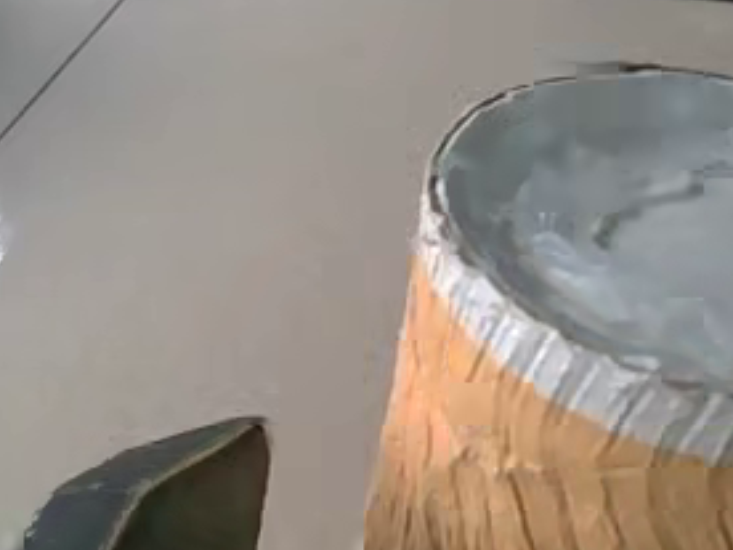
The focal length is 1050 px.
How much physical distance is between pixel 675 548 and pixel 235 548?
0.038 meters

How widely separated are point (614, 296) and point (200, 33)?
0.443 metres

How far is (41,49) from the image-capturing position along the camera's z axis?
1.567 feet

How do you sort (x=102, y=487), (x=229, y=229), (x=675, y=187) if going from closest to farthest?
(x=102, y=487), (x=675, y=187), (x=229, y=229)

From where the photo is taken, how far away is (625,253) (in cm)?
8.7

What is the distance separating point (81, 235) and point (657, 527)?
0.315 metres

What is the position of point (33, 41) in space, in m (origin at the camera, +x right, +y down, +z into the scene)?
(-0.139, -0.098, 0.484)

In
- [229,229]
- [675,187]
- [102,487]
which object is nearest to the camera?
[102,487]

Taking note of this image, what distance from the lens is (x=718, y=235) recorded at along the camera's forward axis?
0.091m

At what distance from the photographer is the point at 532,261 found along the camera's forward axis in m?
0.083

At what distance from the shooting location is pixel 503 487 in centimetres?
8.1

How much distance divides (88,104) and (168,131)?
0.038 meters

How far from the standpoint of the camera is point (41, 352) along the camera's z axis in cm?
31.8

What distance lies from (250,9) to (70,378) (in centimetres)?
26.8

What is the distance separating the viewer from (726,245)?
3.54 inches

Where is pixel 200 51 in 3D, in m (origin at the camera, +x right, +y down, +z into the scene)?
(-0.070, -0.096, 0.485)

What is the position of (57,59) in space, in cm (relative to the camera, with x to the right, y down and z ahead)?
(-12.6, -8.9, 47.2)

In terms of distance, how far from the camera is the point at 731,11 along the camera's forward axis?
0.587 m

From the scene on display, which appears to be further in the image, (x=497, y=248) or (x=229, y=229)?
(x=229, y=229)

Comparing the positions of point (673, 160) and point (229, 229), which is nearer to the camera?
point (673, 160)

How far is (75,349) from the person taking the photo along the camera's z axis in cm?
31.9

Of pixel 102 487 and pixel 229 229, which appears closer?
pixel 102 487

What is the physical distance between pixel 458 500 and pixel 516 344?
0.65 inches
